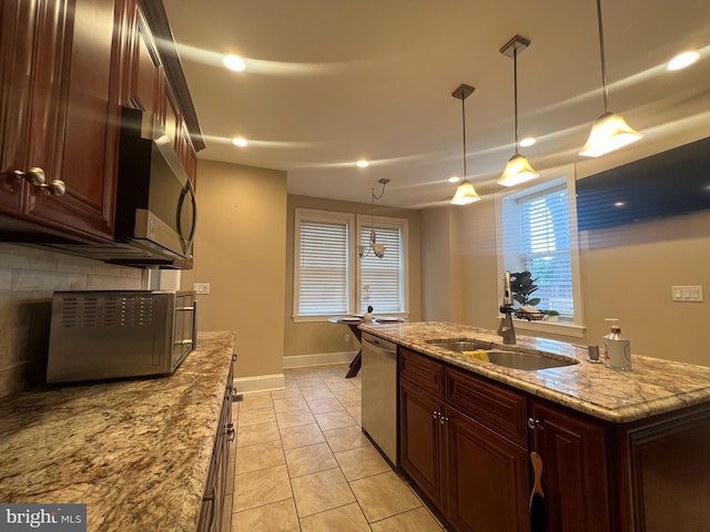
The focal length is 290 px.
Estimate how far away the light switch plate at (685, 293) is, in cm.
230.7
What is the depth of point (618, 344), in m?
1.227
